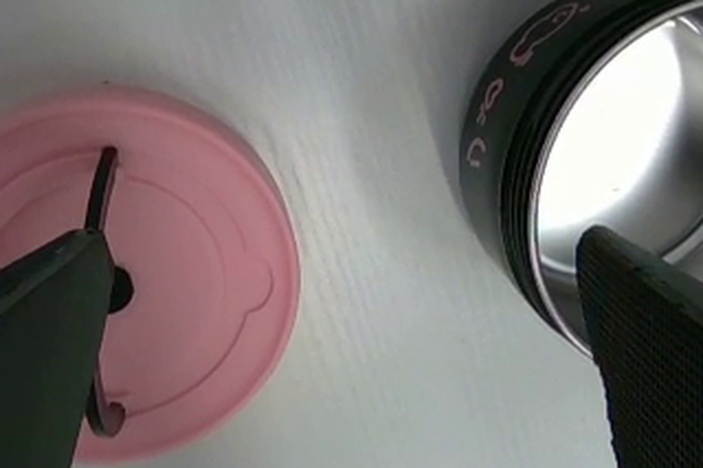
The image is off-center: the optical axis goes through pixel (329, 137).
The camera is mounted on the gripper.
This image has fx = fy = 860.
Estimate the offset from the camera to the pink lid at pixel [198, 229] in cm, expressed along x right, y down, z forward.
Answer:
(-4.1, 2.9, 26.9)
